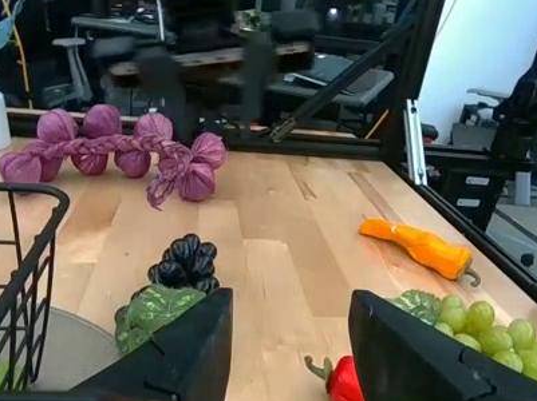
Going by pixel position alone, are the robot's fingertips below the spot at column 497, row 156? yes
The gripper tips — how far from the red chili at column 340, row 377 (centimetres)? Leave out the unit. 19.7
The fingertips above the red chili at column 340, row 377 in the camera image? yes
